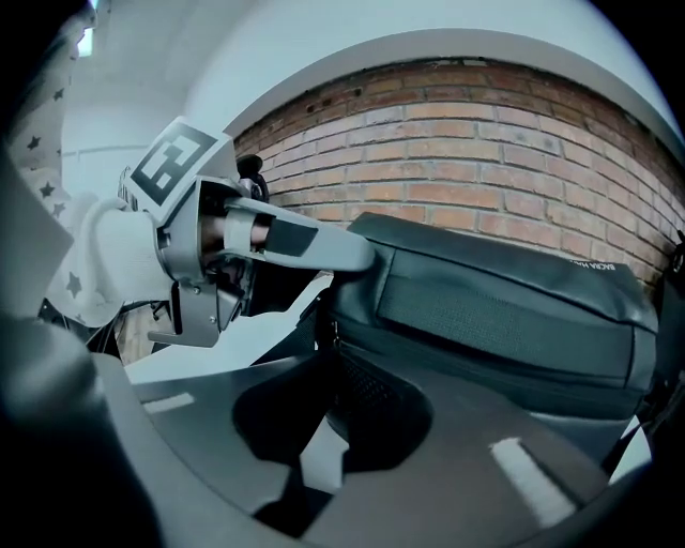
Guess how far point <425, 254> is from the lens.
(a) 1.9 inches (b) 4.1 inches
b
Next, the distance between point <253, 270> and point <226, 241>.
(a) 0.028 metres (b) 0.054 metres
b
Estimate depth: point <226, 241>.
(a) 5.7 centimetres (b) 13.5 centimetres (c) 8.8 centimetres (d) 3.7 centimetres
c
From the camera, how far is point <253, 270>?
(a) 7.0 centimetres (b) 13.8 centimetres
b
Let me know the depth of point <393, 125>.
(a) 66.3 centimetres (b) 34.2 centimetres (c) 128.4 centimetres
b
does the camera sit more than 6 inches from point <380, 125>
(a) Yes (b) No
a
